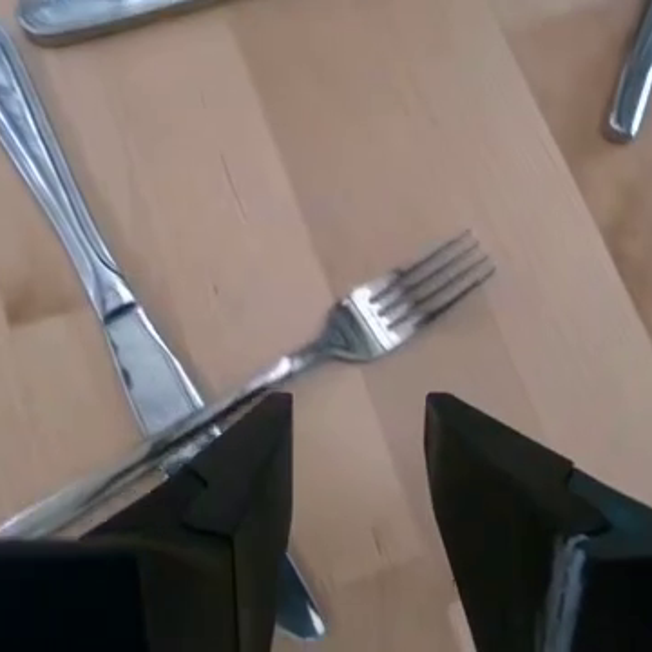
If the wrist rolled 180 degrees so the camera is upside down, would the knife seen at (84, 272) show up to the left or right of the fork seen at (328, 345)?
=> Right.
Which side of the knife seen at (84, 272) would you tap to send it toward the middle of the picture, right or left?
=> Left.
